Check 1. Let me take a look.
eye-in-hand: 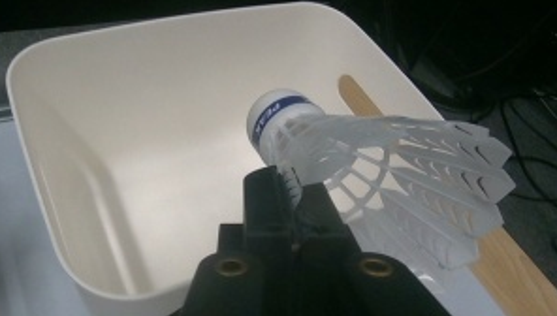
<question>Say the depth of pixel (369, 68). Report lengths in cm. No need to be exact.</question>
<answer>Its depth is about 34 centimetres.</answer>
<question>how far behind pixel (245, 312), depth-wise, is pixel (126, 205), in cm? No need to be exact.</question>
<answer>Looks like 29 centimetres.</answer>
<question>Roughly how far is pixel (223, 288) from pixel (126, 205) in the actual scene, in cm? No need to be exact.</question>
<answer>~31 centimetres</answer>
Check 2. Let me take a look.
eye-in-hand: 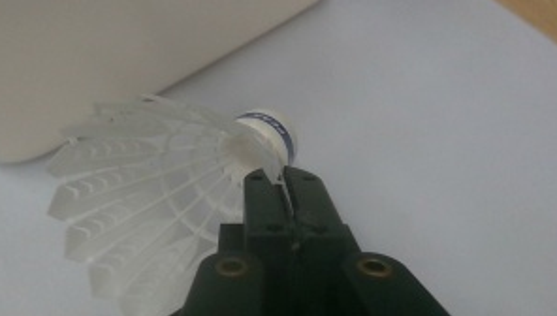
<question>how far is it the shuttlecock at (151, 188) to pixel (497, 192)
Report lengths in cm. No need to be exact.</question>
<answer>Around 18 centimetres, point to point.</answer>
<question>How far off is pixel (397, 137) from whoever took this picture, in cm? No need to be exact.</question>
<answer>Around 23 centimetres.</answer>
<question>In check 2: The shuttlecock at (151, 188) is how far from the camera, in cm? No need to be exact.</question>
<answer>I'd say 14 centimetres.</answer>
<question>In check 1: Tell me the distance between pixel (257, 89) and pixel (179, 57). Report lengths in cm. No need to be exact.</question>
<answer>Just about 10 centimetres.</answer>
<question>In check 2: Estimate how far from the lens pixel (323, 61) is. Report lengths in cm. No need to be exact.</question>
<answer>Looks like 25 centimetres.</answer>
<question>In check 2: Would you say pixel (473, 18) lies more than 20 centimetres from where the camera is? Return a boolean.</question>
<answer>True</answer>
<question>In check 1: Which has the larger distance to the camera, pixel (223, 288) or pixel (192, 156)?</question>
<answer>Pixel (192, 156) lies farther out.</answer>
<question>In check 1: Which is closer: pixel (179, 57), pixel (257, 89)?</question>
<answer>Pretty sure it's pixel (179, 57).</answer>
